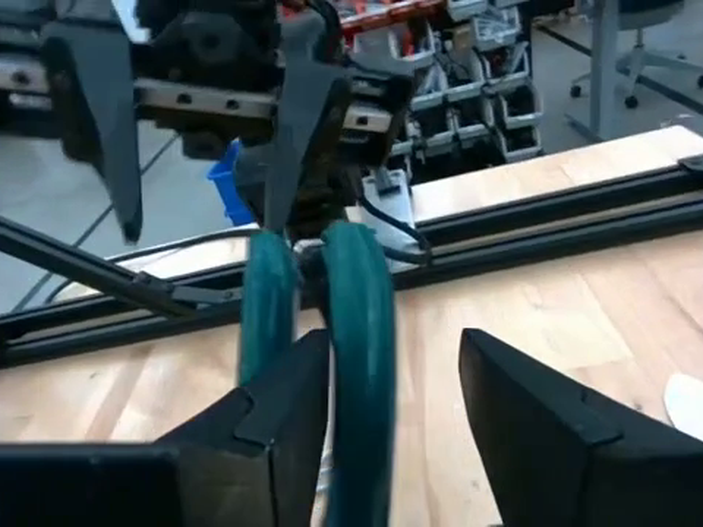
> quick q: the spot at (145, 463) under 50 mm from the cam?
yes
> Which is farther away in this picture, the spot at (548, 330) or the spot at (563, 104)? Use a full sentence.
Checking the spot at (548, 330) against the spot at (563, 104), the farther from the camera turns out to be the spot at (563, 104).
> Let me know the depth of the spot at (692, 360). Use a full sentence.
Measured from the camera, the spot at (692, 360) is 286 mm away.
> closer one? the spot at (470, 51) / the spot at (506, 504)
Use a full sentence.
Comparing the spot at (470, 51) with the spot at (506, 504), the nearer to the camera is the spot at (506, 504).
